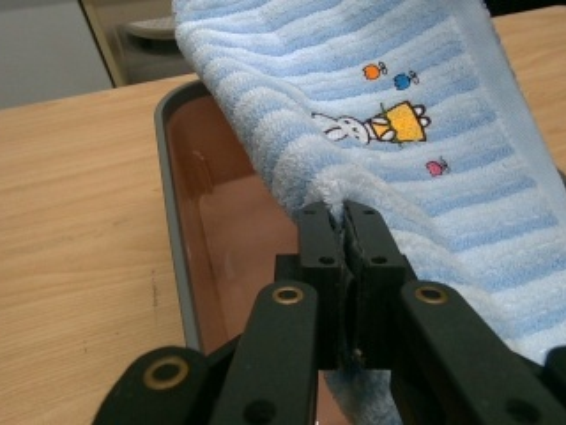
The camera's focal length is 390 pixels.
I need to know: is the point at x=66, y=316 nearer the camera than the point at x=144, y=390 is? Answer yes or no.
No.

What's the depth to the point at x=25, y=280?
It's 267 mm away.

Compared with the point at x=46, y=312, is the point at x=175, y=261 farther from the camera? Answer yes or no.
No.

